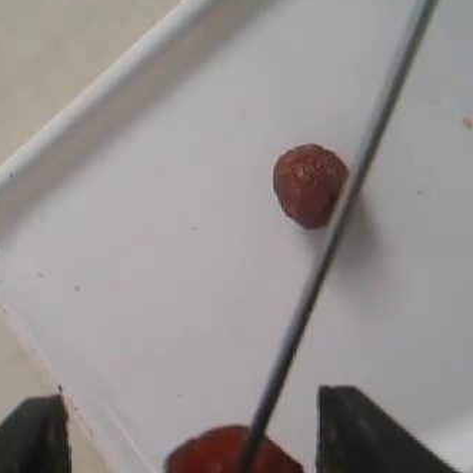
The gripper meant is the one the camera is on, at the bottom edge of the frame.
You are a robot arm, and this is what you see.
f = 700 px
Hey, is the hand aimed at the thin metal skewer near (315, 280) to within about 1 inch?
No.
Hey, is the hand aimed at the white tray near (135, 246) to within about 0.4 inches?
No.
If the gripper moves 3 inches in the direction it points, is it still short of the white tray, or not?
Yes.
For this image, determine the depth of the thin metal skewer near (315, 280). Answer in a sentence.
The thin metal skewer near (315, 280) sits about 10 inches away.
